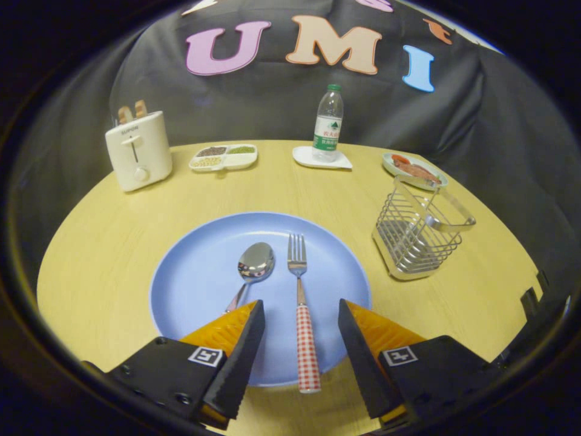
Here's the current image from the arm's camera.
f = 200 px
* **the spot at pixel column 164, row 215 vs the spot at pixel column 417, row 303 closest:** the spot at pixel column 417, row 303
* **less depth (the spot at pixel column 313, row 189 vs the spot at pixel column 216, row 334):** the spot at pixel column 216, row 334
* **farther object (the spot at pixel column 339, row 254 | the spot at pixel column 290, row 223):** the spot at pixel column 290, row 223
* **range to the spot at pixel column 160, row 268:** 0.160 metres
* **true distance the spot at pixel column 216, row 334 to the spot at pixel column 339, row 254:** 0.148 metres
